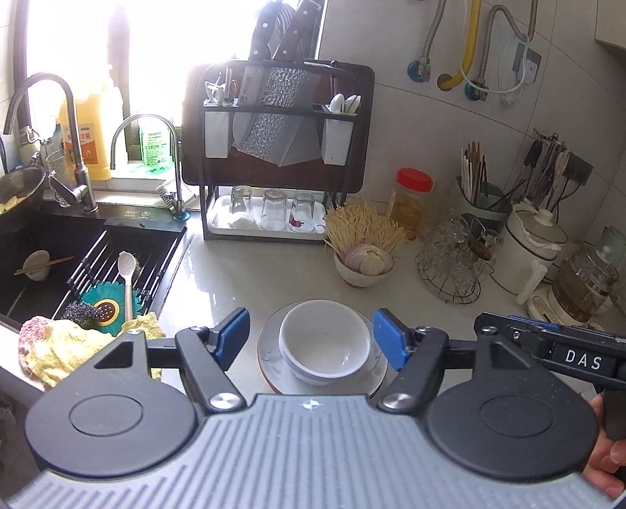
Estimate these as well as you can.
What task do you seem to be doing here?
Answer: Picking up or placing a white bowl
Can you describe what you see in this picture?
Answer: A gripper with blue-tipped jaws is held over a pale kitchen counter, around a white bowl on a plate, with a dark sink on the left and a rack of knives, glasses and other kitchenware behind.
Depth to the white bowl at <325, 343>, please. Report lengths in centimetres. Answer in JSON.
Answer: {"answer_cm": 41.6}
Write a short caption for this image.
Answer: A gripper reaches toward a white bowl on a kitchen counter beside a sink.
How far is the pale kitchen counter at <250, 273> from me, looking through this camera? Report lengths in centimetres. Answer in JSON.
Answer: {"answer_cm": 55.7}
